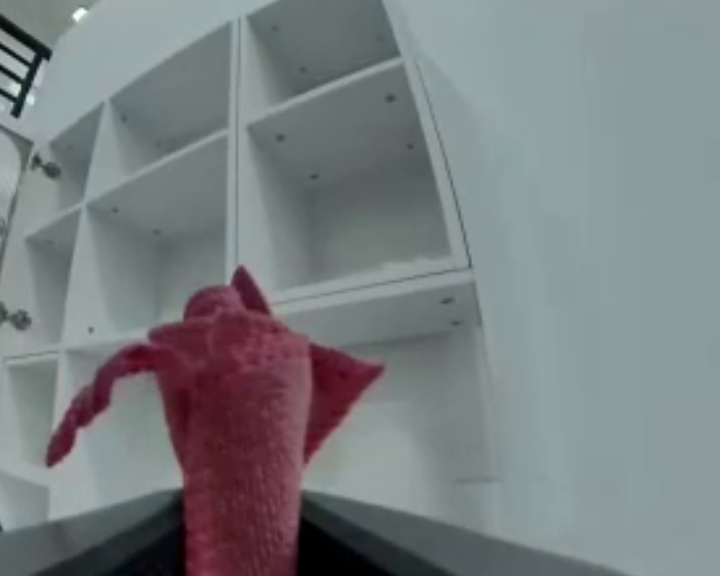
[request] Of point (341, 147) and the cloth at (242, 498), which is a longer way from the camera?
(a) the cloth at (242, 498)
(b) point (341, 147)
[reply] b
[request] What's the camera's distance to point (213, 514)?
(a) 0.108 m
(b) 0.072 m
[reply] b
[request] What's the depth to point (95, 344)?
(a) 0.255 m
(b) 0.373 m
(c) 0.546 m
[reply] c
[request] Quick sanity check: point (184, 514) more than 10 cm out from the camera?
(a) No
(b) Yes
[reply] a
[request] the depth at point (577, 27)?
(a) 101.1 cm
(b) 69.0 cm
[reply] b
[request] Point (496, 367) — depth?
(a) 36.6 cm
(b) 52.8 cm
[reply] a
